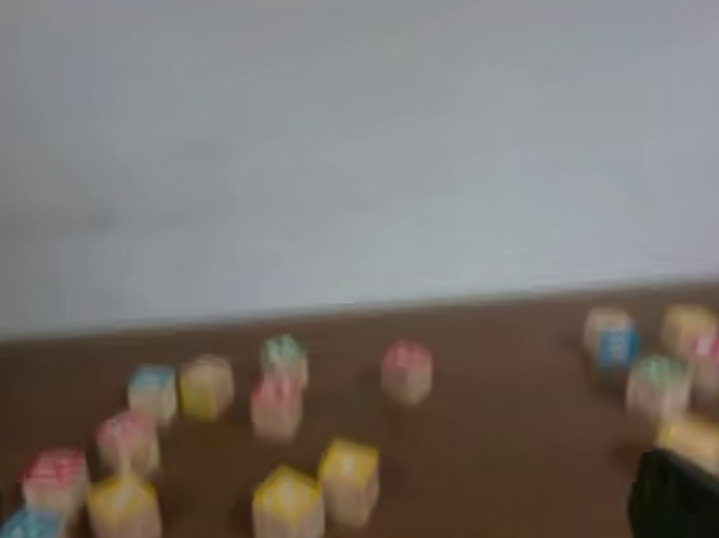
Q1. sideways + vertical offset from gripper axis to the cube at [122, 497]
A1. To center the cube at [122, 497] on the tool axis, the gripper moves 10 cm to the left and 20 cm down.

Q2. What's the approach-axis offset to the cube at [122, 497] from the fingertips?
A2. 19 cm ahead.

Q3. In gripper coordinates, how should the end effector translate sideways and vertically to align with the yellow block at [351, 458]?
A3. It's 3 cm to the right and 19 cm down in the gripper's frame.

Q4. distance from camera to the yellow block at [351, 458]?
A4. Its depth is about 38 cm.

